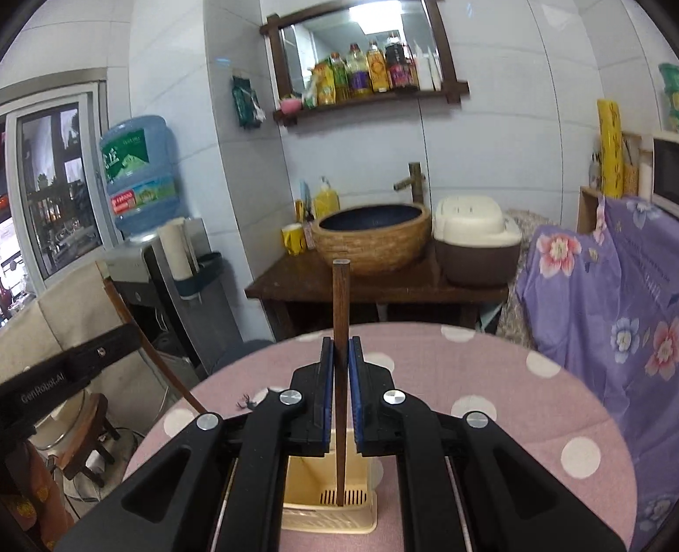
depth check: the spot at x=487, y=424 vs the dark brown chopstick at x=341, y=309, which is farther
The farther one is the dark brown chopstick at x=341, y=309.
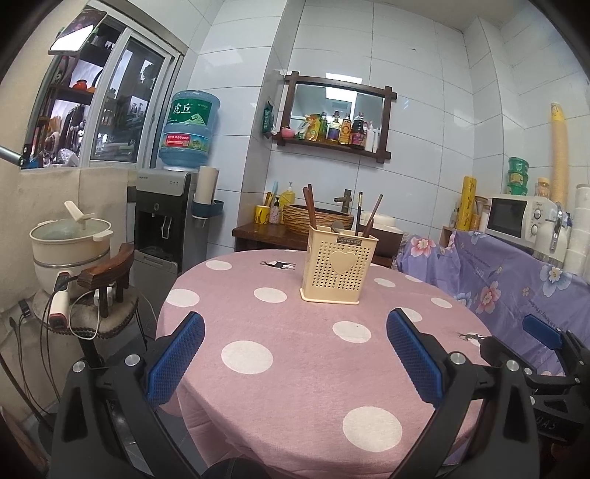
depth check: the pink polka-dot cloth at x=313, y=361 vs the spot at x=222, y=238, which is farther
The farther one is the spot at x=222, y=238.
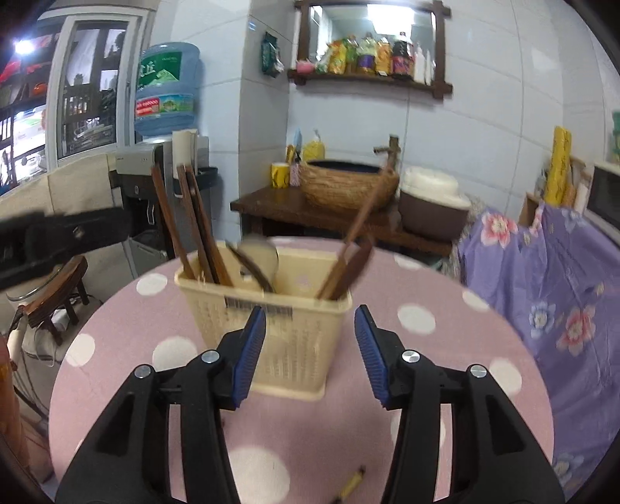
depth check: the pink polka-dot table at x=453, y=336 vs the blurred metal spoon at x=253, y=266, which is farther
The farther one is the pink polka-dot table.
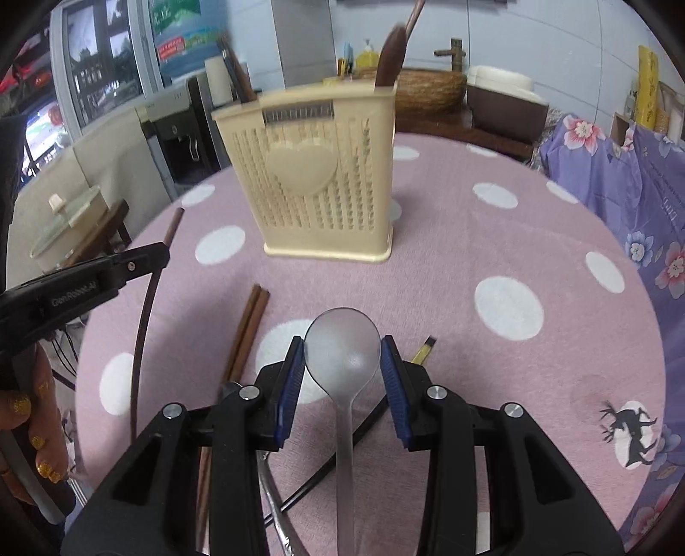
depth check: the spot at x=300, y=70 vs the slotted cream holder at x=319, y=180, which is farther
The farther one is the spot at x=300, y=70.
